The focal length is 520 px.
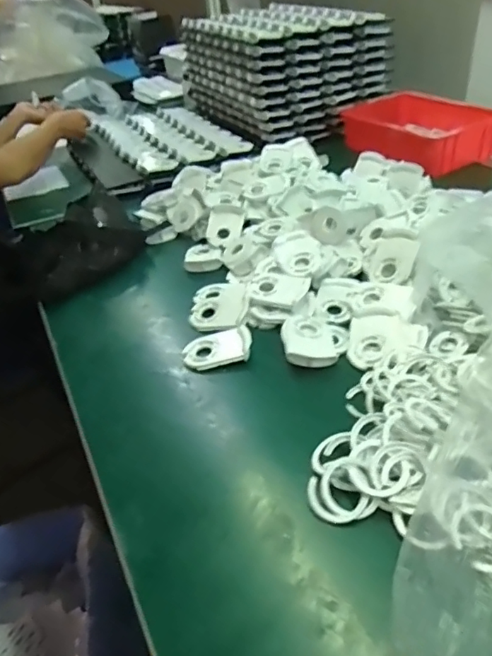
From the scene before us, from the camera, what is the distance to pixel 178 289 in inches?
33.00

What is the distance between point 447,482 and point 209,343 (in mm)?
327

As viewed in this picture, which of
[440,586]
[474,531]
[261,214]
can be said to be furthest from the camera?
[261,214]

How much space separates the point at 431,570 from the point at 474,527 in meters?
0.066

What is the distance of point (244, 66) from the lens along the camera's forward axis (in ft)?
3.868

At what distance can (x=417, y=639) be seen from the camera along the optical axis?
1.159 feet

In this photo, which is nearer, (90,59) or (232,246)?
(232,246)

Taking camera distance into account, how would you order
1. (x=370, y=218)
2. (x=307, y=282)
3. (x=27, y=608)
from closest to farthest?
(x=307, y=282)
(x=370, y=218)
(x=27, y=608)

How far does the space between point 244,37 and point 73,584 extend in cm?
131.5

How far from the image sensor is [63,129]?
1290mm

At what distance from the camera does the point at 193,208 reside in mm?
911

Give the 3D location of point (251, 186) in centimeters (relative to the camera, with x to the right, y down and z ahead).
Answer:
(1.0, -25.9, 94.1)

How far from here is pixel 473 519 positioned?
418mm

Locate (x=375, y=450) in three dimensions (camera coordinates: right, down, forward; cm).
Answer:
(11.5, 10.9, 45.7)

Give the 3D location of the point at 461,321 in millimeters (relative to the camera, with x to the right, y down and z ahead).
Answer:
(258, -7, 619)

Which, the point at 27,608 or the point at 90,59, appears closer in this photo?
the point at 27,608

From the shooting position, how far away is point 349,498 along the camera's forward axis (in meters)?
0.451

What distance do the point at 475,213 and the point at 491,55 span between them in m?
1.002

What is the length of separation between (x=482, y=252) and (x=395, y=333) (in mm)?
135

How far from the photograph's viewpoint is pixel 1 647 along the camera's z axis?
1105mm

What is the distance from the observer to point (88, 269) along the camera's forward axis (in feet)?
2.650

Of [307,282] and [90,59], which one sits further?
[90,59]

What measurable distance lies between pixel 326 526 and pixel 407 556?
0.250ft
